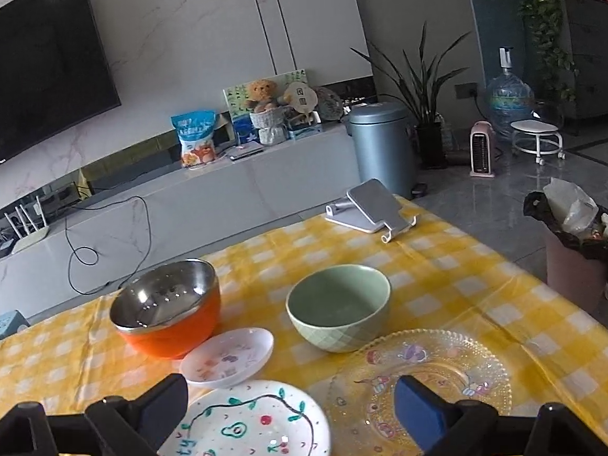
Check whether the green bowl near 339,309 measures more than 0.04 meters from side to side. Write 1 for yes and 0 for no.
1

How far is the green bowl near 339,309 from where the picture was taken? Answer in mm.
391 millimeters.

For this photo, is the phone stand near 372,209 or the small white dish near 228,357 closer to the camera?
The small white dish.

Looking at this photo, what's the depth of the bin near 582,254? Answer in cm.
67.0 centimeters.

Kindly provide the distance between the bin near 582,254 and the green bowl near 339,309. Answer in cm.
64.2 centimeters.

